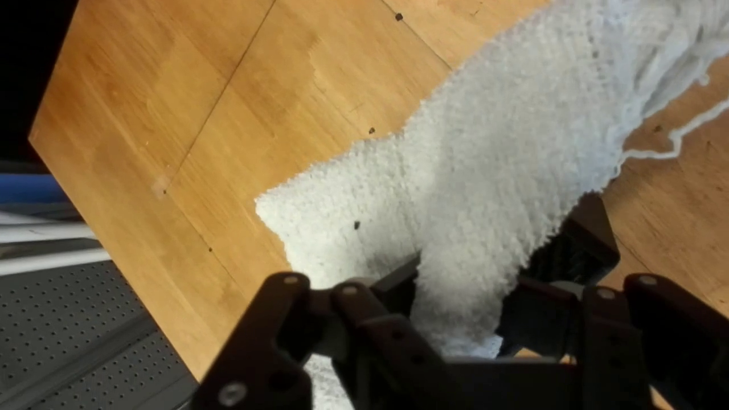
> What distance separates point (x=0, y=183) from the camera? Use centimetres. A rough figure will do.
103
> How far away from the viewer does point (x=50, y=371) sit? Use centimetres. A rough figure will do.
91
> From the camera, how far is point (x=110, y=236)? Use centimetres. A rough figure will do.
54
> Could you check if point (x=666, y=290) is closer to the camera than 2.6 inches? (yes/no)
No.
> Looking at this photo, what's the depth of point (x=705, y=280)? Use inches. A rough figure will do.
10
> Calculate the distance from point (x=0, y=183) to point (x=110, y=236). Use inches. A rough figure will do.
30
